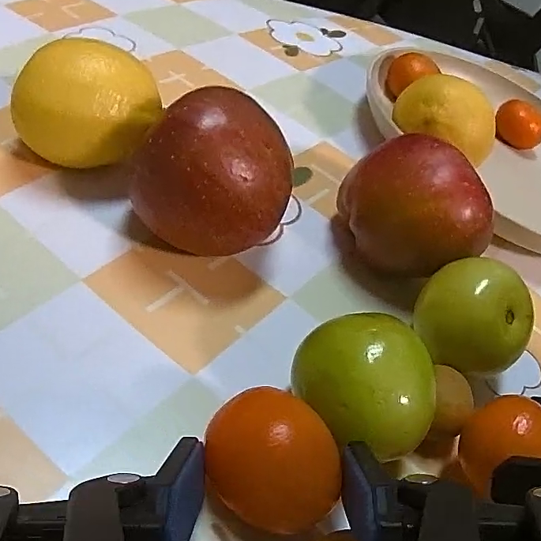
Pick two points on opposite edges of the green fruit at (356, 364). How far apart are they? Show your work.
True size ≈ 4.7 cm
Opposite edges: (321, 324), (421, 440)
Size in the image = √((421 - 321)² + (440 - 324)²) = 153 px
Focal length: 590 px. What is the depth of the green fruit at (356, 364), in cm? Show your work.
Distance = focal length · true size / size in the image = 590 · 4.7 / 153 = 18.1 cm
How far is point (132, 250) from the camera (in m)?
0.226
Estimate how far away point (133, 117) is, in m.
0.220
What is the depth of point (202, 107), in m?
0.195
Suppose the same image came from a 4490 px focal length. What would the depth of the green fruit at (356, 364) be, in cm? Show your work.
Distance = focal length · true size / size in the image = 4490 · 4.7 / 153 = 137.9 cm
